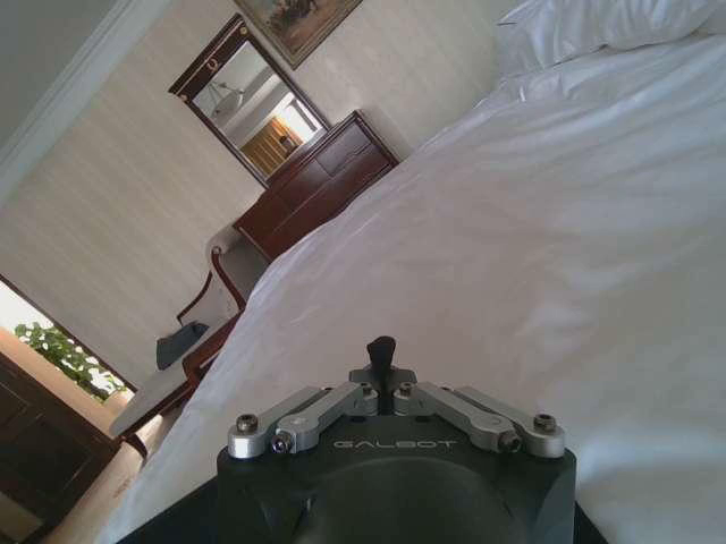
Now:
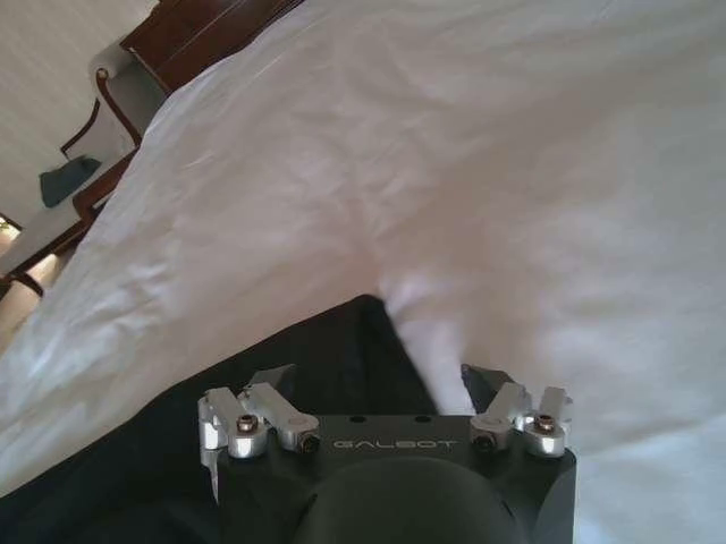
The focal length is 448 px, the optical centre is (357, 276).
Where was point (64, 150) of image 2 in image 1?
[179, 317]
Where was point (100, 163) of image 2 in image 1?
[208, 327]
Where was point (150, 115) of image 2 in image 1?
[253, 281]
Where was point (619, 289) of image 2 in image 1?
out of view
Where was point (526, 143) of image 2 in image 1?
[697, 261]
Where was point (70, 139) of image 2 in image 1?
[185, 308]
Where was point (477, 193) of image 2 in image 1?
[647, 324]
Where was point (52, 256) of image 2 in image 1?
[158, 417]
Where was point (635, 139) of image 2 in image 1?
out of view
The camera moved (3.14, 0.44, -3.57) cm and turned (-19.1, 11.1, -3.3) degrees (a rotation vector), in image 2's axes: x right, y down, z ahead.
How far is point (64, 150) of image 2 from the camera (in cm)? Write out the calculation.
Same point in image 1: (179, 317)
Lens distortion: small
With the camera's turn undone = (179, 317) rotated by (19.1, -11.1, 3.3) degrees = (62, 146)
Parallax in y = 146 − 150 = -4 px, too small to triangulate
Depth by eye ≈ 340.8 cm
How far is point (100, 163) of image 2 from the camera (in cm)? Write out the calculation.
Same point in image 1: (208, 327)
Lens distortion: small
With the camera's turn undone = (208, 327) rotated by (19.1, -11.1, 3.3) degrees = (100, 161)
Parallax in y = 161 − 163 = -2 px, too small to triangulate
Depth by eye ≈ 339.8 cm
